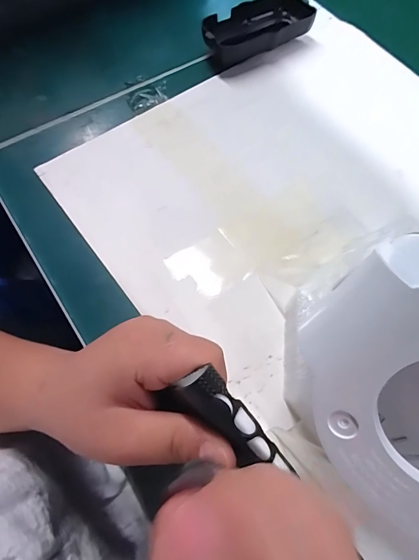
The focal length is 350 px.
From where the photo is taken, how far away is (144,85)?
0.322 metres

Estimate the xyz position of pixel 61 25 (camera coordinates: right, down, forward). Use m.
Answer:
(-0.163, -0.280, 0.382)

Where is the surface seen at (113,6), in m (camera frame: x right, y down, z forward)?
(-0.108, -0.308, 0.390)

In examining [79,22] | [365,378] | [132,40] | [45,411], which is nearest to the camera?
[365,378]

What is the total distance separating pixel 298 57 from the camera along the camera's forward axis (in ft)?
1.096

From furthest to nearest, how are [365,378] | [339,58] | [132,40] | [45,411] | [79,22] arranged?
[132,40], [79,22], [339,58], [45,411], [365,378]

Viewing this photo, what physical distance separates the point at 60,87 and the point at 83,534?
1.670 feet

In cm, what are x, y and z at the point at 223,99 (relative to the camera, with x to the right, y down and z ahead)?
(1.4, -17.0, 32.6)

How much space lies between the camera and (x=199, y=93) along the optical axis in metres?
0.327

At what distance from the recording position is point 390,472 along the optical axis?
123 mm

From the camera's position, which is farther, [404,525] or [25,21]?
[25,21]

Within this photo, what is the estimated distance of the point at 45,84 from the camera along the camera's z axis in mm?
460

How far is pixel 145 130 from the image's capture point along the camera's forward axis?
1.006 feet

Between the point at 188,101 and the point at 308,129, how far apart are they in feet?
0.396

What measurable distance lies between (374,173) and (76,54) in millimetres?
385

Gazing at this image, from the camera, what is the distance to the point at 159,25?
17.47 inches

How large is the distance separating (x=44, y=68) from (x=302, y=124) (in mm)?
330

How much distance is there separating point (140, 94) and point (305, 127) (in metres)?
0.161

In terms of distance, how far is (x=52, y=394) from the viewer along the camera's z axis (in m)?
0.172

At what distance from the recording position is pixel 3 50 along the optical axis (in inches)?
15.11

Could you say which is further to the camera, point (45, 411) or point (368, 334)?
point (45, 411)

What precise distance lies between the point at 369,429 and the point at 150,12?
496 millimetres

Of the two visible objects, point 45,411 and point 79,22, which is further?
point 79,22
